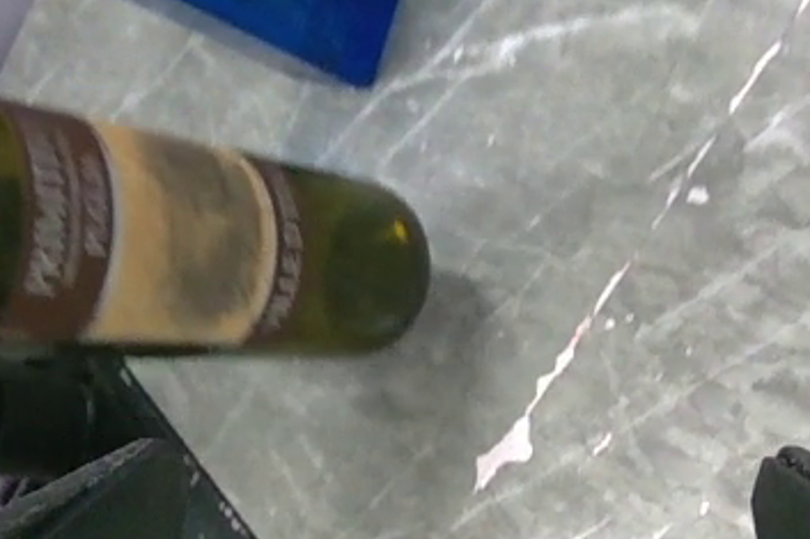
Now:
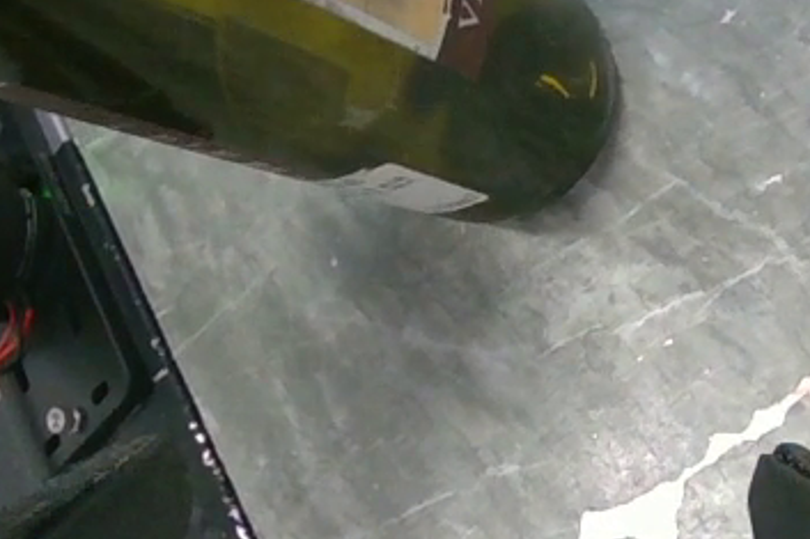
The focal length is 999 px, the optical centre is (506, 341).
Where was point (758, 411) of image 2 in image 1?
[559, 355]
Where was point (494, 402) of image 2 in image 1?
[409, 412]
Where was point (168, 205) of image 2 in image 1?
[181, 365]
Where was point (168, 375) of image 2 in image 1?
[199, 477]
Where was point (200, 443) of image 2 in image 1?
[227, 514]
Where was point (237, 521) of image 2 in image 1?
out of view
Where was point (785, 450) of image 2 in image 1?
on the gripper
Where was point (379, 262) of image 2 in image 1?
hidden
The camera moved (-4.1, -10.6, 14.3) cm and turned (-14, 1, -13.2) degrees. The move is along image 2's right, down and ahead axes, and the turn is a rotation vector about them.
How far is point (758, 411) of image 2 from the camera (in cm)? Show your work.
In image 1: (559, 355)
Lens distortion: small
Without the rotation = (559, 355) rotated by (14, -1, 13.2) degrees = (567, 119)
Parallax in y = 119 − 411 = -292 px
Pixels from centre = 119 − 341 = -222 px
Depth = (focal length × move down − pixels from centre × move ahead) ÷ parallax = (999 × (-10.6) − (-222) × 14.3) ÷ (-292) = (-10589.4 − (-3174.6)) ÷ (-292) = -7414.8 ÷ (-292) = 25.4 cm
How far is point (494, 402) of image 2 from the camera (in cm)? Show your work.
In image 1: (409, 412)
Lens distortion: small
Without the rotation = (409, 412) rotated by (14, -1, 13.2) degrees = (404, 141)
Parallax in y = 141 − 402 = -261 px
Pixels from centre = 141 − 341 = -200 px
Depth = (focal length × move down − pixels from centre × move ahead) ÷ parallax = (999 × (-10.6) − (-200) × 14.3) ÷ (-261) = (-10589.4 − (-2860)) ÷ (-261) = -7729.4 ÷ (-261) = 29.6 cm
